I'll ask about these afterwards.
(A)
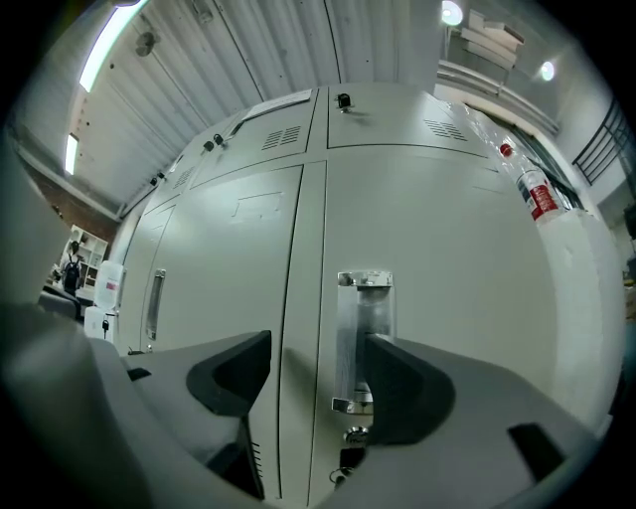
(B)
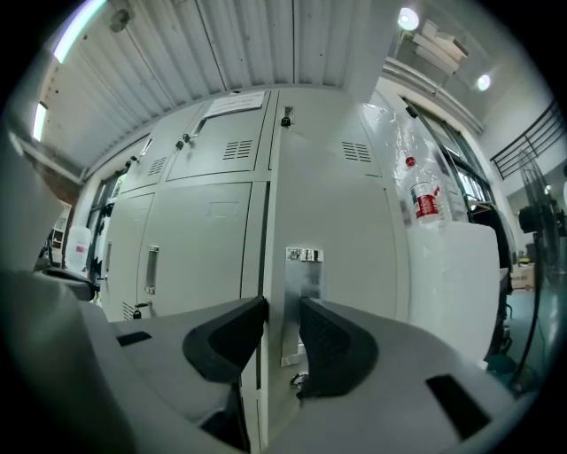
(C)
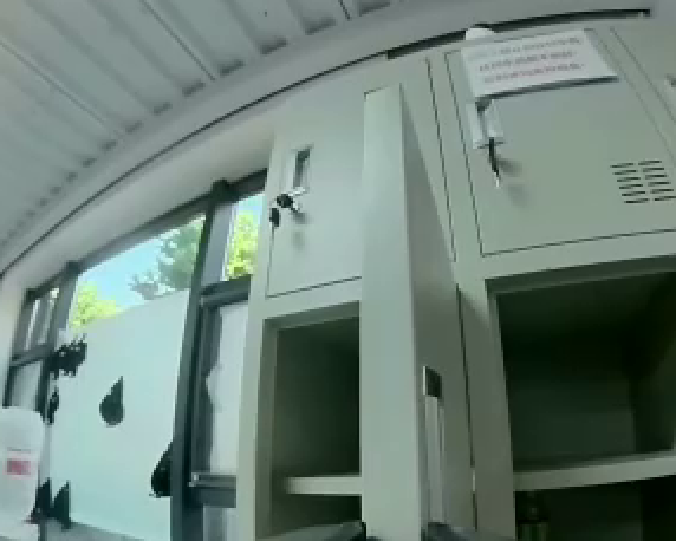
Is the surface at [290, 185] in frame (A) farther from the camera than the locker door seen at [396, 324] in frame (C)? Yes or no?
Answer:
Yes
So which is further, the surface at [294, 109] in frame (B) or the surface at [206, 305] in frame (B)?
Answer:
The surface at [294, 109] in frame (B)
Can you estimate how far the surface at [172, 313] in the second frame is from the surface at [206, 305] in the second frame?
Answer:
3.7 in
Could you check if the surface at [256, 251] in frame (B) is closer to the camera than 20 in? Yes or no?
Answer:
Yes
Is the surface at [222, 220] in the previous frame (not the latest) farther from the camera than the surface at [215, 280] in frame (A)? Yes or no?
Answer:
Yes
